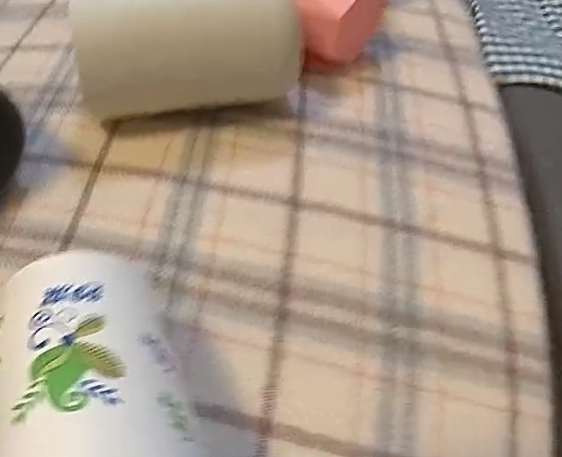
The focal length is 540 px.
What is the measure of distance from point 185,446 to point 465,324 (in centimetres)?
13.4

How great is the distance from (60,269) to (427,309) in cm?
14.1

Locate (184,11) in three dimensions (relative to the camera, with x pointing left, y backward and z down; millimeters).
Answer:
(38, -228, -99)

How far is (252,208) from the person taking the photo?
0.24m

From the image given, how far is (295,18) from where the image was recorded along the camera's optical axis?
0.797 feet

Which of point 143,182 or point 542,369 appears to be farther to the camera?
point 143,182

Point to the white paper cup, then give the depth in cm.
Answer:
(92,414), 11.0 cm

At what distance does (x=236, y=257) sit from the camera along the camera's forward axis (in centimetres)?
22.0

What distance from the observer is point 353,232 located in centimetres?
23.3

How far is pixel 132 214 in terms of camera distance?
231 mm

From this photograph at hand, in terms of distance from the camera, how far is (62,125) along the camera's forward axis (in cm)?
26.7

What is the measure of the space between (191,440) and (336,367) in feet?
0.27

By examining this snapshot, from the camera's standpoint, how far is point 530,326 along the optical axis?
0.21 meters

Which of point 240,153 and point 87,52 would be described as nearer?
point 87,52

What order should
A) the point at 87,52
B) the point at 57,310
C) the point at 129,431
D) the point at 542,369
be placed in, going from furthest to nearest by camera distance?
the point at 87,52 → the point at 542,369 → the point at 57,310 → the point at 129,431

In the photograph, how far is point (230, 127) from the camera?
0.27 meters

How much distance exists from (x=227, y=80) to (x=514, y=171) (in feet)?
0.51

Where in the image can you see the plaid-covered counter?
[368,252]

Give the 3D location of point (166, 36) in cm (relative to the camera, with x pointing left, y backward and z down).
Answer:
(4.7, -22.8, -8.7)
